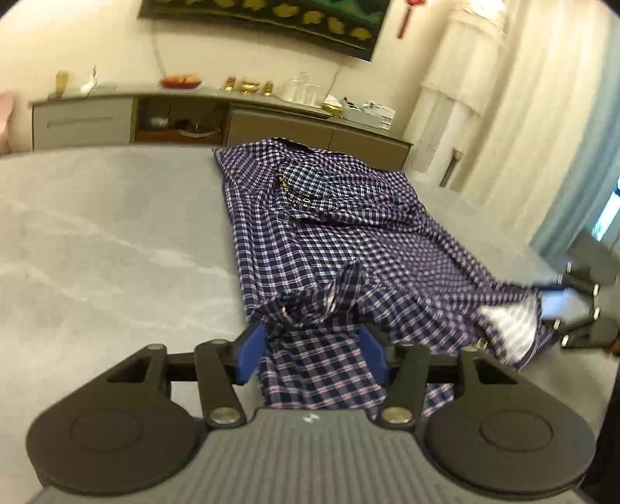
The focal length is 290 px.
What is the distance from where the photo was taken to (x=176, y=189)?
334mm

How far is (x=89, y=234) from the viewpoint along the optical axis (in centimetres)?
22.7

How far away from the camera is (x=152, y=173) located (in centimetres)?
35.3

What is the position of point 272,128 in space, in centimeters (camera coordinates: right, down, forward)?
(-18.2, -66.8, 130.3)

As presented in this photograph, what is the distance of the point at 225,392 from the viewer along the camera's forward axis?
7.0 cm

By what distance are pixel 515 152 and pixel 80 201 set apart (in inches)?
78.19

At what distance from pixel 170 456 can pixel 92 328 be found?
16.7cm

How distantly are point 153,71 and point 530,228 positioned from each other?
2.29 m

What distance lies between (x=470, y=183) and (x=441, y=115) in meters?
0.49

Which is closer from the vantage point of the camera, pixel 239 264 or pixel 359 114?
pixel 239 264

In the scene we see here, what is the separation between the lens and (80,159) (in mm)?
341

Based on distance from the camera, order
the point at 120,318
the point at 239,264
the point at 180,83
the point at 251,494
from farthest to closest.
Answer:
the point at 180,83, the point at 239,264, the point at 120,318, the point at 251,494

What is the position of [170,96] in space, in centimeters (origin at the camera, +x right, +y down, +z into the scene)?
(-62.5, -75.8, 103.8)

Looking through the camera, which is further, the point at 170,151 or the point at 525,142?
the point at 525,142

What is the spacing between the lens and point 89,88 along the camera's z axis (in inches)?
34.76

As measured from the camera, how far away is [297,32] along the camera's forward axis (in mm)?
1226

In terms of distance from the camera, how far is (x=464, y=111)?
4.855 ft

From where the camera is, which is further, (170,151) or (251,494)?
(170,151)

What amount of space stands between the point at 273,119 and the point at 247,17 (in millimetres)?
609

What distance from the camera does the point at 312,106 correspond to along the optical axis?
4.791 feet

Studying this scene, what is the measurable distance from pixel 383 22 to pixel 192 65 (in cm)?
112.4

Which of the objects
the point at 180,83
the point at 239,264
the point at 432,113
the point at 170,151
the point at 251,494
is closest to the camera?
the point at 251,494

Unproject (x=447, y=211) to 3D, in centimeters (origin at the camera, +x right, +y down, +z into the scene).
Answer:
(29.7, -11.8, 58.0)
